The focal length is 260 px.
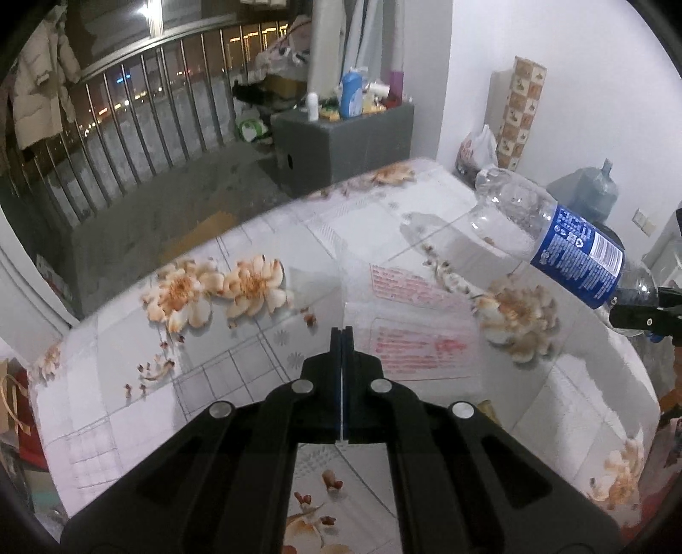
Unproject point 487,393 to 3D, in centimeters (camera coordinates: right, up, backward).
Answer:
(12.0, -10.0, -17.5)

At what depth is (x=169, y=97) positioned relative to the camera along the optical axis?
1269mm

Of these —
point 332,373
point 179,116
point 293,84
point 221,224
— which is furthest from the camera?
point 179,116

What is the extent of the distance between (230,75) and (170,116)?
545mm

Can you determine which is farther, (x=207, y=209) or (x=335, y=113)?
(x=207, y=209)

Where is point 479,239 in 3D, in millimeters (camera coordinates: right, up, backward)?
(169, 40, -291)

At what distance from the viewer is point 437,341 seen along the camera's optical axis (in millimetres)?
202

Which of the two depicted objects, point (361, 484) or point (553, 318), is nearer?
point (361, 484)

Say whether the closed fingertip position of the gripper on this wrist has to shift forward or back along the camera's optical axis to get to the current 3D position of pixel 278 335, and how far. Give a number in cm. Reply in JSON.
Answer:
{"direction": "forward", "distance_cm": 8.6}

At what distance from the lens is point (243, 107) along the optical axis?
1.695 metres

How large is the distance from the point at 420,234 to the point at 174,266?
0.961 feet

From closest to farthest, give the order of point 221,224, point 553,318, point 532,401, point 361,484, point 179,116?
point 361,484 < point 532,401 < point 553,318 < point 221,224 < point 179,116

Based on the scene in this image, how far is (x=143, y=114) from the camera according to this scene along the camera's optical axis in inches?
47.73

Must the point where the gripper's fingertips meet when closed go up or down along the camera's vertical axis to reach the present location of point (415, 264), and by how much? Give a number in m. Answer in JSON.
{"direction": "up", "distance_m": 0.043}

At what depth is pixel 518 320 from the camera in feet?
0.711

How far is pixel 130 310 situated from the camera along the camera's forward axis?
225 mm

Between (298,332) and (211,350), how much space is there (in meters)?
0.082

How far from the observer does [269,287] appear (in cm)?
24.6

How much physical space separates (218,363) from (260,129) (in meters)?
1.953

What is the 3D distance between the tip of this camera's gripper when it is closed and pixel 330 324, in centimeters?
9.3

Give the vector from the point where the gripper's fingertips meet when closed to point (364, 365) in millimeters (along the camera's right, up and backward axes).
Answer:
(8, 0, 37)

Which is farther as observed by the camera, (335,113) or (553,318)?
(335,113)

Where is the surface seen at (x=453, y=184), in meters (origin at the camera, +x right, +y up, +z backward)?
(0.171, 0.135, -0.364)

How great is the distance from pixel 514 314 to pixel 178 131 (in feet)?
7.277

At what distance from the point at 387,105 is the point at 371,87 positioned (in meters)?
0.112

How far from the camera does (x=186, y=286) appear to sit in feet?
0.802

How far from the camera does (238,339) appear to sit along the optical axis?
0.213 meters
